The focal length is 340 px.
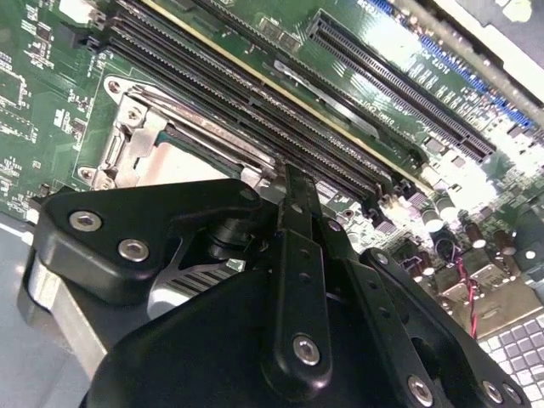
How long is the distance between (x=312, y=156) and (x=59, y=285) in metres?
0.117

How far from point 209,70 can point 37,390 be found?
0.173 metres

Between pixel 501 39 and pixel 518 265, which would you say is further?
pixel 518 265

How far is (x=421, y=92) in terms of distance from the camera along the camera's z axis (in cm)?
12.8

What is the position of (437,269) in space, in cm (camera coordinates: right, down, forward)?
(9.7, 4.0, 19.5)

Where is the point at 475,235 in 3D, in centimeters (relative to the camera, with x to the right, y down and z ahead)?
(10.3, 1.6, 16.7)

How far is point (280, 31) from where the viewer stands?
12.8 cm

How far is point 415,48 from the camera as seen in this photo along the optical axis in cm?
12.7

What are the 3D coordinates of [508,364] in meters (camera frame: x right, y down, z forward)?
(0.110, 0.075, 0.154)

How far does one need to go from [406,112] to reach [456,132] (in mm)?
21

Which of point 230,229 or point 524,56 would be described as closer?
point 524,56

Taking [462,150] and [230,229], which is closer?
[230,229]

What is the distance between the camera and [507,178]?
156 mm

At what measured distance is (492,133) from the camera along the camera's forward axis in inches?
5.65

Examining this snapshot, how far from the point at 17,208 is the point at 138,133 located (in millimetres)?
111

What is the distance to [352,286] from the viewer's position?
0.091 m

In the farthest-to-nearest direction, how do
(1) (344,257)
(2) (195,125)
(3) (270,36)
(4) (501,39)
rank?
(2) (195,125)
(3) (270,36)
(1) (344,257)
(4) (501,39)

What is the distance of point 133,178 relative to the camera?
0.171m

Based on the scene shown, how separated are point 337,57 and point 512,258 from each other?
137 millimetres

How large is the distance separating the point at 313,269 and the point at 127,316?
0.045 metres

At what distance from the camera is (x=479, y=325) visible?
17.4 centimetres

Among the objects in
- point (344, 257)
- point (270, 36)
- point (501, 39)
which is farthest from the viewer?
point (270, 36)

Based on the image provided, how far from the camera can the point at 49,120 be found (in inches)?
6.41
